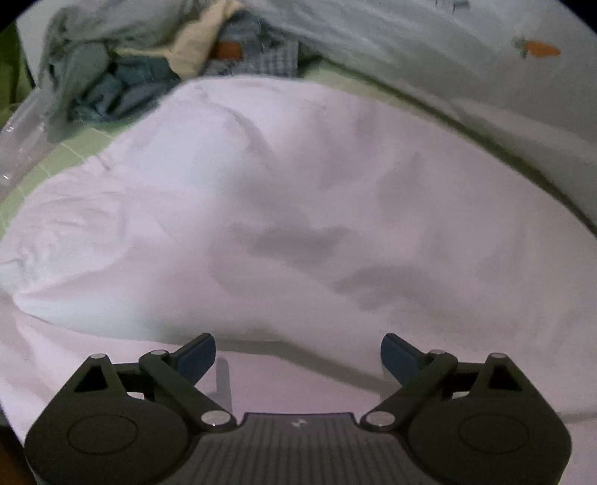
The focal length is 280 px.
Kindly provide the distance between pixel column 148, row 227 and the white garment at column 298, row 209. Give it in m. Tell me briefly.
Around 0.114 metres.
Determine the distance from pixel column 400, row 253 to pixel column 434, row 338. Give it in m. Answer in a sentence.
It's about 0.068 metres.
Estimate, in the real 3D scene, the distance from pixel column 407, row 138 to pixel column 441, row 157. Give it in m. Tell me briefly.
Around 0.051 metres, point to point.
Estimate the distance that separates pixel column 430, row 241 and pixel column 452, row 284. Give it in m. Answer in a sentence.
I get 0.043 metres.
